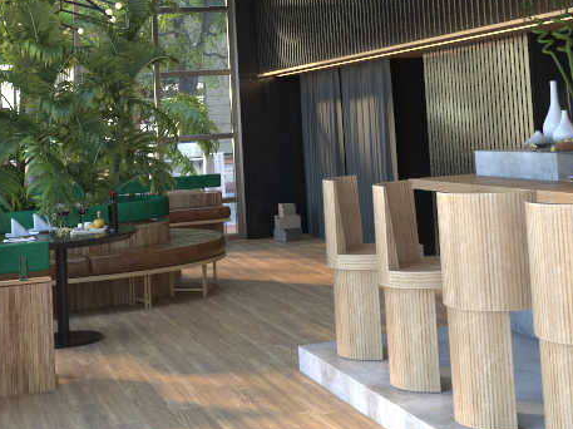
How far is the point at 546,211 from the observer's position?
12.9ft

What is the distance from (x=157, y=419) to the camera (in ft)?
19.4

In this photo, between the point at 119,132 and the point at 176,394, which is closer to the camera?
the point at 176,394

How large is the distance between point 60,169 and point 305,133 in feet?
16.1

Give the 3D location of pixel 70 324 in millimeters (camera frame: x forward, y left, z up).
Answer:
(8914, 1650, -819)

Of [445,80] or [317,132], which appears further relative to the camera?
[317,132]

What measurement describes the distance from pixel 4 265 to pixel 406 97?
577cm

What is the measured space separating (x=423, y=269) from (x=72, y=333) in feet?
12.2

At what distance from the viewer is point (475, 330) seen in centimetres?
472

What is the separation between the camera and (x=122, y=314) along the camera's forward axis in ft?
30.3

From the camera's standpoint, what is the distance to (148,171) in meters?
10.2

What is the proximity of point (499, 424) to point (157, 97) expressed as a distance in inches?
388

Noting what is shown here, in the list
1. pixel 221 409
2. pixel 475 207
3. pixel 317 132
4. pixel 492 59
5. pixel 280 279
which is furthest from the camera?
pixel 317 132

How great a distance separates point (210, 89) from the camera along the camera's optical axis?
14206mm

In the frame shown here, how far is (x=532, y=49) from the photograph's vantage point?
27.7 feet

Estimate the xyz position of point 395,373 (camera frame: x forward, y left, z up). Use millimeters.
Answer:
(5565, -532, -753)

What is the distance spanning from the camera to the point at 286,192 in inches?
565

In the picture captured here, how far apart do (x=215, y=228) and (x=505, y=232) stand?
9731 mm

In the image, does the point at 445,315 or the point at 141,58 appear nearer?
the point at 445,315

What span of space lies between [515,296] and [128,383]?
9.51 feet

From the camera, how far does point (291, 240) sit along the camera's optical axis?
13.7 m

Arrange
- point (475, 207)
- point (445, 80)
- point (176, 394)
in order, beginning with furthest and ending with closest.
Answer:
point (445, 80) → point (176, 394) → point (475, 207)

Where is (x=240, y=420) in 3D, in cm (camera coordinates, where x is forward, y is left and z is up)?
(577, 22, -100)
